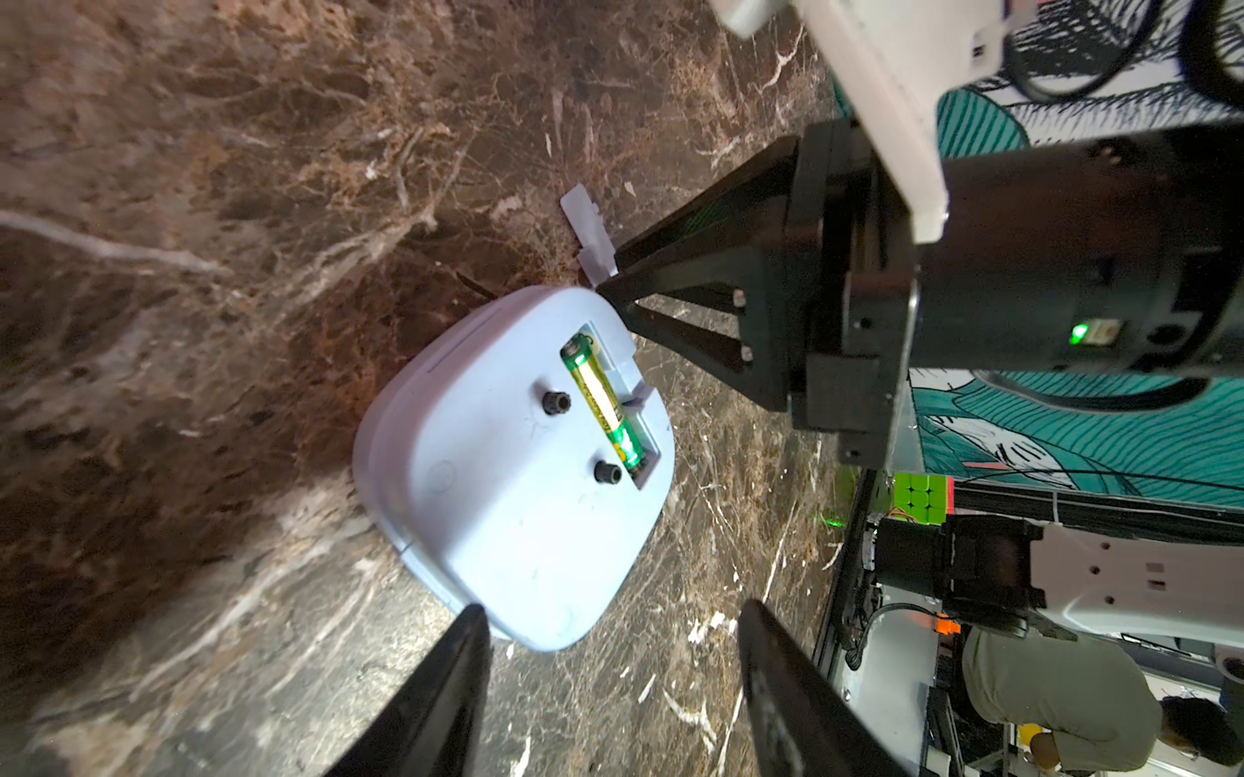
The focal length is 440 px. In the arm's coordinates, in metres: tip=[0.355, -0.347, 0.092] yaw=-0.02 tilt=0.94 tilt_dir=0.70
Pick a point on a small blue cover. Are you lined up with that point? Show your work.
Small blue cover: at (585, 228)
Going straight down, the gripper lands at: (530, 587)
Error right in the image: about 0.053 m
Error up in the image: about 0.119 m
Image right, in the arm's axes = (cos(yaw), sin(yaw)) = (cos(-0.02), sin(-0.02)) = (1.000, -0.020)
Image up, in the arm's axes = (-sin(yaw), cos(yaw)) = (0.020, 1.000)
Move = error right * image right + error up * image up = 0.053 * (1.000, -0.020) + 0.119 * (0.020, 1.000) = (0.055, 0.118) m
New position = tip + move = (0.355, -0.347) + (0.055, 0.118) = (0.410, -0.229) m
Distance to move = sqrt(0.055^2 + 0.118^2) = 0.130 m
Lined up (within 0.02 m)? 0.130 >= 0.02, so no
